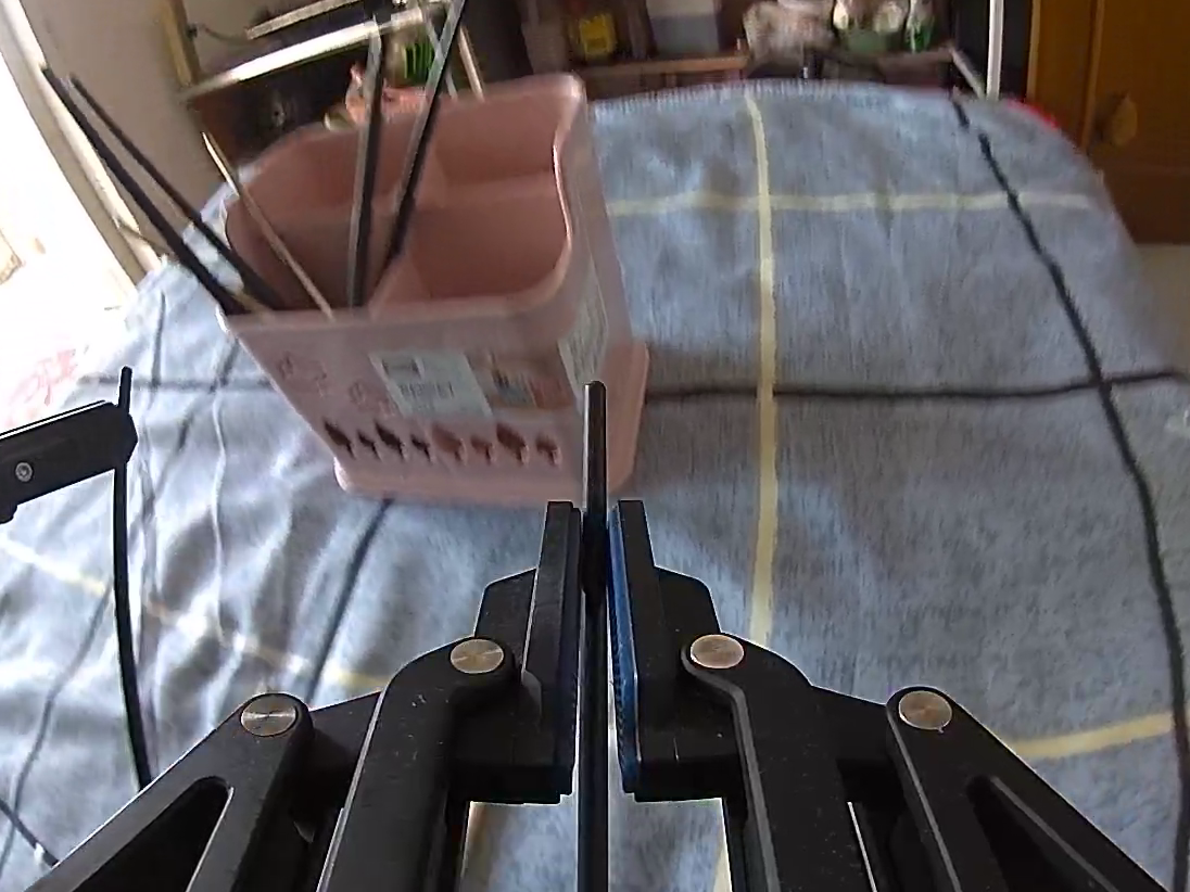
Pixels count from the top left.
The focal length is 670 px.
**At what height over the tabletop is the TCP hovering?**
11.3 centimeters

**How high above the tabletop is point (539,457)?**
2.1 centimeters

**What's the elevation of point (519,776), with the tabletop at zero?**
15.2 centimeters

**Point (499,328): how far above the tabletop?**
9.5 centimeters

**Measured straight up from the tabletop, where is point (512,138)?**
11.6 centimeters

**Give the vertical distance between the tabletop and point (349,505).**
0.0 centimeters

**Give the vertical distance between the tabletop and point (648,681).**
14.6 centimeters

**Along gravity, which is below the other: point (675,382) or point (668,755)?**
point (675,382)

